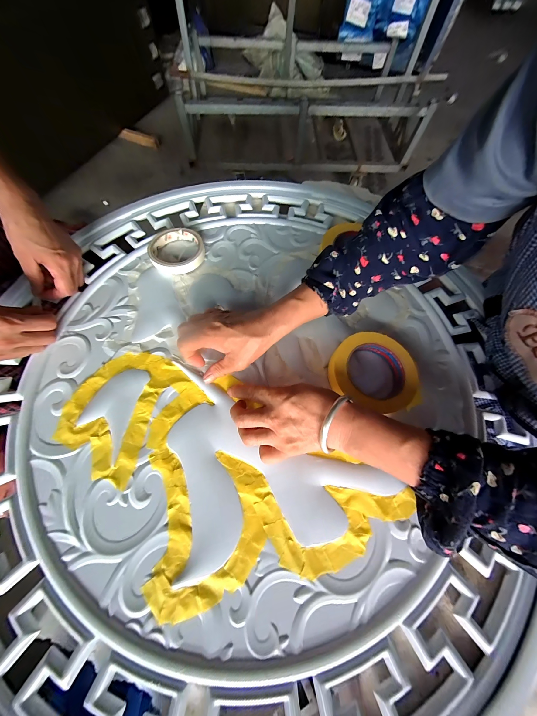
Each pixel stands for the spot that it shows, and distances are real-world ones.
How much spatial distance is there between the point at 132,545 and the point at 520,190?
1.657 feet

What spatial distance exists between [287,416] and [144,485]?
0.628 feet

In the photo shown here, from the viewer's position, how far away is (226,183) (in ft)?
1.591

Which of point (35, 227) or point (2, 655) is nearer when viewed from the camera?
point (2, 655)

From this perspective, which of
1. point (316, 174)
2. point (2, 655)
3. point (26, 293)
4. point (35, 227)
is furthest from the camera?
point (316, 174)

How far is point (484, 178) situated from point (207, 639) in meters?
0.497

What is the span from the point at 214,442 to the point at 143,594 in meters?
0.159

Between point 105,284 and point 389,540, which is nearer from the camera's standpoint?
point 389,540

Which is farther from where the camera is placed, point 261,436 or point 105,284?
point 105,284

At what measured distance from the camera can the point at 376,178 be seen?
7.252 ft

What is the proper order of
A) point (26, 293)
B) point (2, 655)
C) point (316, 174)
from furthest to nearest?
point (316, 174) → point (26, 293) → point (2, 655)

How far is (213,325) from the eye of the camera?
0.287 m

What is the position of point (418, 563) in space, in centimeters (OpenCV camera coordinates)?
(16.7, 22.9, 25.7)

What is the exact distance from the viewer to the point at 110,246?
41.2 centimetres

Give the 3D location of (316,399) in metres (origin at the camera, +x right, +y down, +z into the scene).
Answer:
(0.053, 0.046, 0.255)

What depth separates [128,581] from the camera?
0.796 ft

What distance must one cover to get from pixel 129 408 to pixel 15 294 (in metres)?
0.283

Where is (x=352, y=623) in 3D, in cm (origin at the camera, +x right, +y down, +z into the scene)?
(8.5, 27.0, 23.4)

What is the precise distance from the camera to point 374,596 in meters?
0.243

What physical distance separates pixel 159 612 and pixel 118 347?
315 millimetres

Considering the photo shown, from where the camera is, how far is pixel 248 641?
22.8 centimetres

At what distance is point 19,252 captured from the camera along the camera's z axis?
0.317 meters

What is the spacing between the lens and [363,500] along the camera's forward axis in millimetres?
275
